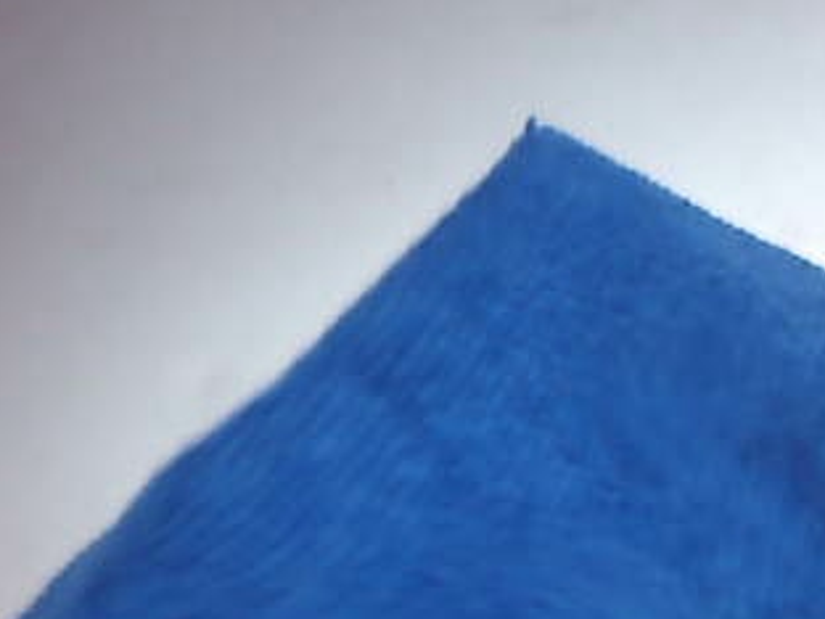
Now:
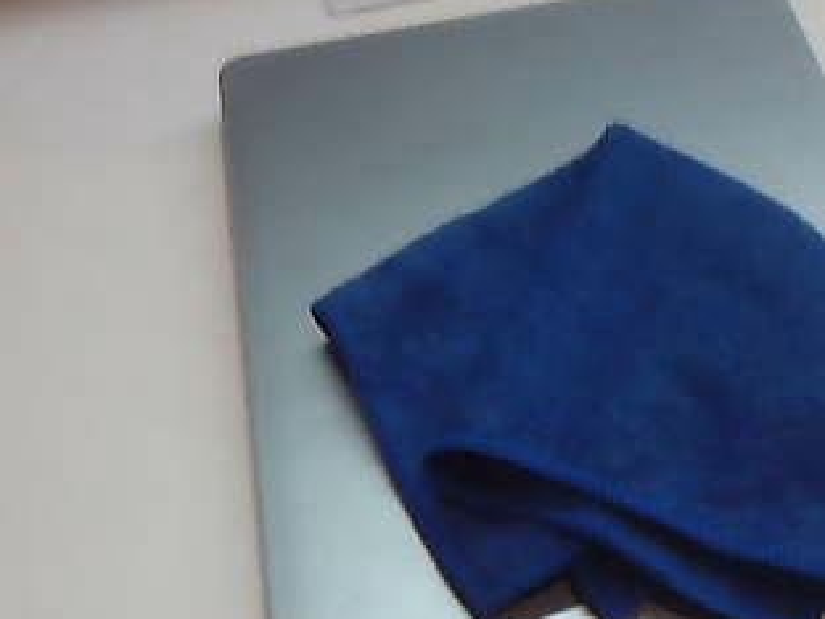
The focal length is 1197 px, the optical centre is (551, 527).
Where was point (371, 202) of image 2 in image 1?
[45, 305]
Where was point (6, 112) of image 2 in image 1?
out of view
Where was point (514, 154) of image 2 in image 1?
[330, 192]
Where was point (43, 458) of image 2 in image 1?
out of view
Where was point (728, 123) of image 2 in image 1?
[749, 108]
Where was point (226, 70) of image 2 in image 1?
out of view
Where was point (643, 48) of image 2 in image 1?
out of view
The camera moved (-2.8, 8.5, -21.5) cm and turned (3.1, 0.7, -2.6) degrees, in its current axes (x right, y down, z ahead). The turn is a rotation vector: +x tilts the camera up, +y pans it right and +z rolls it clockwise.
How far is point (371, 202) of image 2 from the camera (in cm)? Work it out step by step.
Match in image 1: (45, 305)
Lens distortion: small
Without the rotation = (45, 305) rotated by (-3.1, -0.7, 2.6) degrees = (41, 348)
Shift in x = 41 - 371 = -330 px
Pixels from centre = 41 - 551 = -510 px
Depth = (focal length * move right - pixels from centre * move ahead) / shift = (1197 * (-2.8) - (-510) * (-21.5)) / (-330) = (-3351.6 - 10965) / (-330) = -14316.6 / (-330) = 43.4 cm
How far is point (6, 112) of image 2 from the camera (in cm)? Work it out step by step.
Match in image 1: out of view, so can't triangulate
Depth ≈ 50.5 cm
